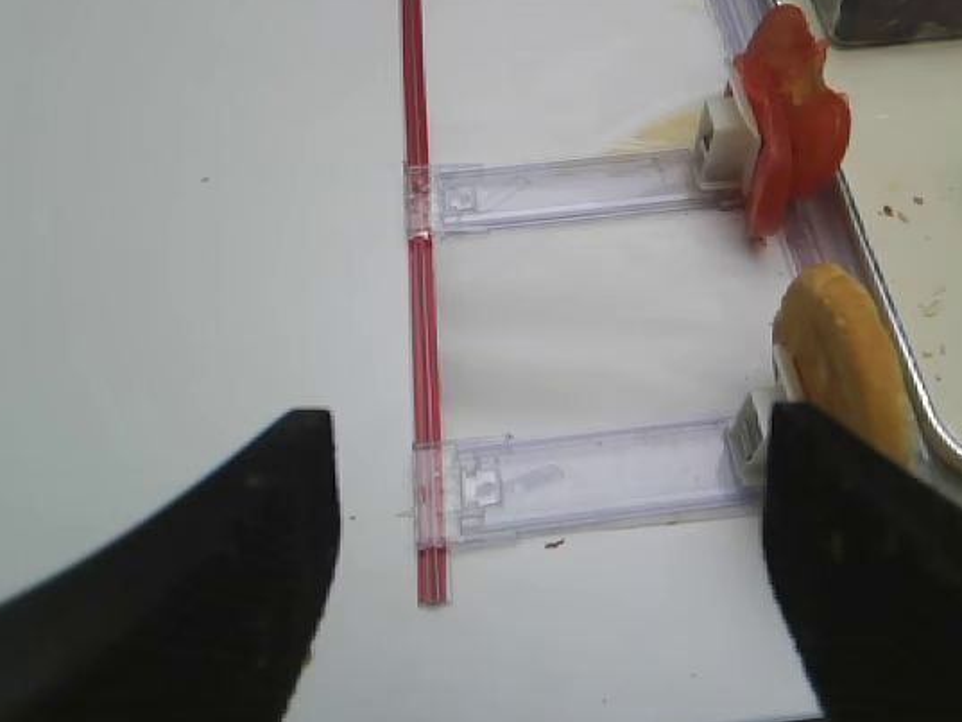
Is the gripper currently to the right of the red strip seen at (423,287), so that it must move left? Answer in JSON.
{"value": true}

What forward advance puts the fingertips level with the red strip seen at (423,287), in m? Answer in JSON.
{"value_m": 0.228}

